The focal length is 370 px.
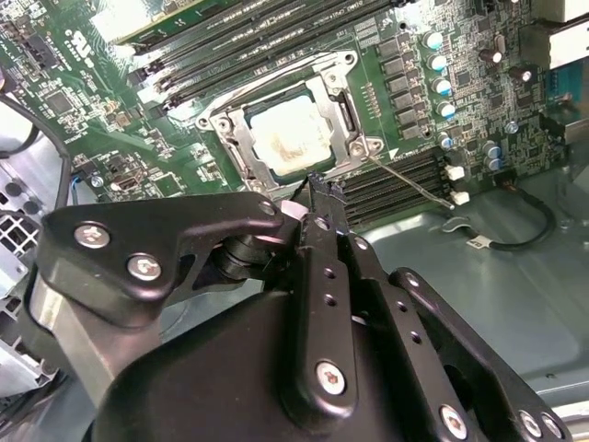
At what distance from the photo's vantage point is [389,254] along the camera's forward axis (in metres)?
0.25

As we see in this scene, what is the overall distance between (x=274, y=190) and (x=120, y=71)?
11.5cm

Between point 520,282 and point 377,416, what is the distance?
0.17m

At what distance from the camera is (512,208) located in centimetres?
23.2

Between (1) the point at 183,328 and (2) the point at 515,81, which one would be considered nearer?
(2) the point at 515,81

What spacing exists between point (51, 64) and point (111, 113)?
39mm

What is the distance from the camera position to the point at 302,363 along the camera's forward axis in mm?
63

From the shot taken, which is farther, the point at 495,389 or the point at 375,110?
the point at 375,110

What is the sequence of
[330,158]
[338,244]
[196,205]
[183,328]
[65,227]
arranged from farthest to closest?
[183,328]
[330,158]
[338,244]
[196,205]
[65,227]

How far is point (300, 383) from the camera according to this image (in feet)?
0.20

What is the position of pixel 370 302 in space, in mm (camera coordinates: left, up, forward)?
(-20, -22, 96)

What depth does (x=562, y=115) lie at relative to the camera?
0.21 meters

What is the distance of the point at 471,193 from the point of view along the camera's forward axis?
0.25 meters

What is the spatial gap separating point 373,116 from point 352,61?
0.116 feet

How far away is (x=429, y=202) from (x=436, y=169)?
2.6 centimetres

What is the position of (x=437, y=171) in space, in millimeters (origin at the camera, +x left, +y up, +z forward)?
(-95, 31, 239)

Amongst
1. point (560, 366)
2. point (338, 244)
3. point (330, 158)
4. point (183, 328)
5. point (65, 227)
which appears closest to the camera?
point (65, 227)

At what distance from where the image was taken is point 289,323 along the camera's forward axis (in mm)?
77

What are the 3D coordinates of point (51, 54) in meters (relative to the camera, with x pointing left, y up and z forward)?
(0.136, 0.092, 0.202)

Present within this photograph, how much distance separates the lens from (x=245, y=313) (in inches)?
2.99

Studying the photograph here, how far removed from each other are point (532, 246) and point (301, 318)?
0.617 ft

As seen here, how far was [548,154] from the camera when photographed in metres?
0.24

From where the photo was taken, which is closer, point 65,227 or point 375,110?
point 65,227
